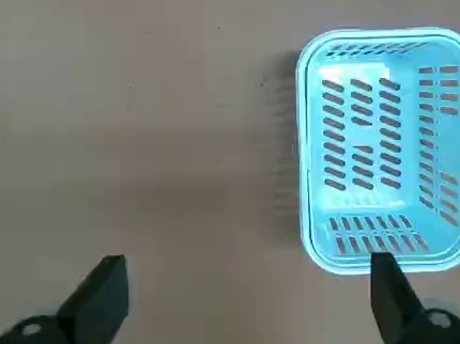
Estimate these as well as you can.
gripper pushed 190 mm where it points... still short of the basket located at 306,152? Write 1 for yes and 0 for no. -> 1
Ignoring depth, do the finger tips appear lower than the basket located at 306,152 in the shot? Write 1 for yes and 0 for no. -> 1.
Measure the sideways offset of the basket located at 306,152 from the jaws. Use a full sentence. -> Relative to the jaws, the side-to-side position of the basket located at 306,152 is 42 mm right.
